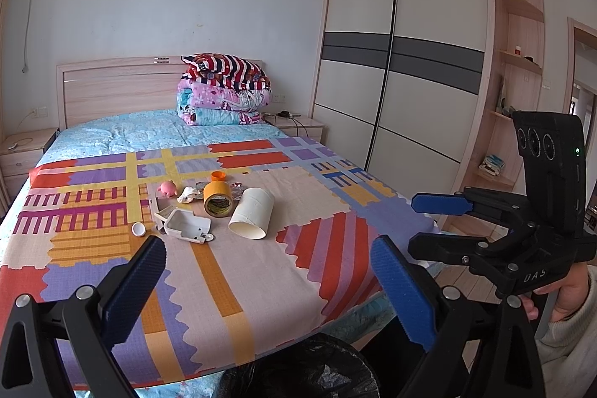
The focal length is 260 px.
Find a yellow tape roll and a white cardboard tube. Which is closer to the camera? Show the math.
Yellow tape roll: pixel (219, 205), depth ≈ 42.0 cm
White cardboard tube: pixel (249, 222), depth ≈ 36.1 cm
Comparison: 36.1 < 42.0
Closer to the camera: white cardboard tube
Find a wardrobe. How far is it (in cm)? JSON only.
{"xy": [405, 61], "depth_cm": 168.5}
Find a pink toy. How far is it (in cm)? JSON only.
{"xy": [168, 188], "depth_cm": 42.7}
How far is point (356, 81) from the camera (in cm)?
212.6
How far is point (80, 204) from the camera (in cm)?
36.2
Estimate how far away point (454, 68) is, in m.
1.341
